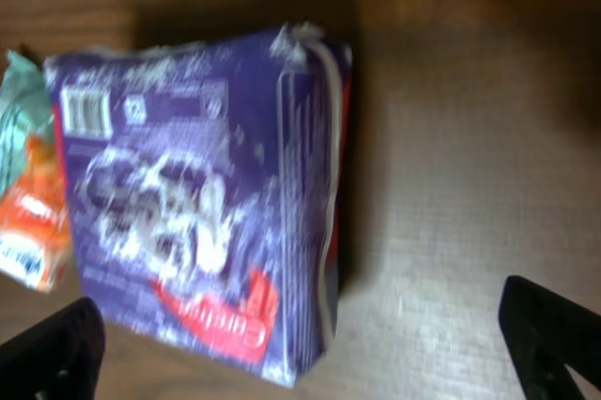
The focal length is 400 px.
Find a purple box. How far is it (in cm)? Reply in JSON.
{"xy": [200, 126], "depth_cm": 13.0}
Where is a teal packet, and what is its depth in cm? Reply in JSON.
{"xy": [22, 116], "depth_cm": 22.3}
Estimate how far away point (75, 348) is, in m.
0.085
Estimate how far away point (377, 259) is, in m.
0.173
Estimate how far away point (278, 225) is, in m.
0.125
